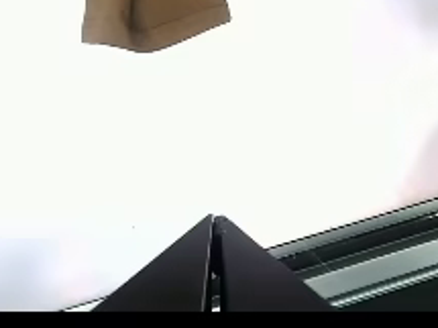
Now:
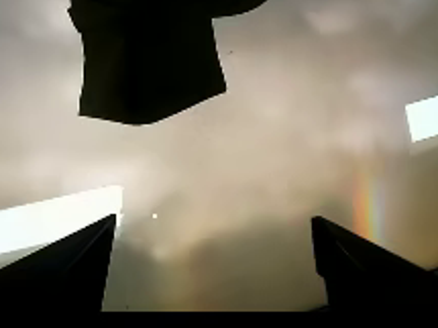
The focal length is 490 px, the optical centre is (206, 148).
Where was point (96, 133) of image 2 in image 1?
[96, 65]
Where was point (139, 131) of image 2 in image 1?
[139, 63]
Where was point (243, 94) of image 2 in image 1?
[245, 27]
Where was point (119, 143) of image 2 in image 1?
[119, 76]
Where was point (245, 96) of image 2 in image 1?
[247, 30]
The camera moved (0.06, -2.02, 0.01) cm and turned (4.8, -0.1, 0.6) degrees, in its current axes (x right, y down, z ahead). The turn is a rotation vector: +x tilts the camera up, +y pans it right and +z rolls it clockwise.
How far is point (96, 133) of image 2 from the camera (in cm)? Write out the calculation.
Same point in image 1: (96, 65)
Lens distortion: small
Corrected for the turn = (96, 65) rotated by (-4.8, 0.1, -0.6) degrees = (97, 108)
Shift in y = 108 − 133 = -25 px
Pixels from centre = 108 − 148 = -40 px
Depth = (focal length × move down − pixels from centre × move ahead) ÷ shift = (490 × (-2.02) − (-40) × 0.01) ÷ (-25) = (-989.8 − (-0.4)) ÷ (-25) = -989.4 ÷ (-25) = 39.6 cm
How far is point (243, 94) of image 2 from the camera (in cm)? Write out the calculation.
Same point in image 1: (245, 27)
Lens distortion: small
Corrected for the turn = (245, 27) rotated by (-4.8, 0.1, -0.6) degrees = (244, 69)
Shift in y = 69 − 94 = -25 px
Pixels from centre = 69 − 148 = -79 px
Depth = (focal length × move down − pixels from centre × move ahead) ÷ shift = (490 × (-2.02) − (-79) × 0.01) ÷ (-25) = (-989.8 − (-0.79)) ÷ (-25) = -989.01 ÷ (-25) = 39.6 cm
